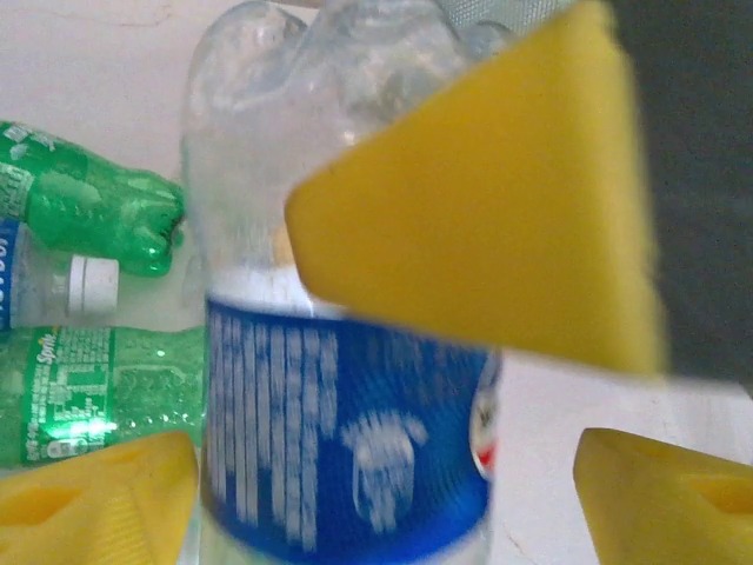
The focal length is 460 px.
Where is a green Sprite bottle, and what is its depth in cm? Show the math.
Pixel: (92, 206)
Endpoints: (64, 250), (99, 156)
Apparent size = sqrt((99 - 64)^2 + (250 - 156)^2) = 100 px
True size: about 5.4 cm
Depth = focal length * true size / apparent size = 460 * 5.4 / 100 = 24.8 cm
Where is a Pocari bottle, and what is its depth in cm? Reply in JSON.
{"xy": [48, 287], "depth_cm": 21.8}
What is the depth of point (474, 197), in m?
0.041
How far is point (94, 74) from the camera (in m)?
0.357
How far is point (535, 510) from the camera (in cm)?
32.8
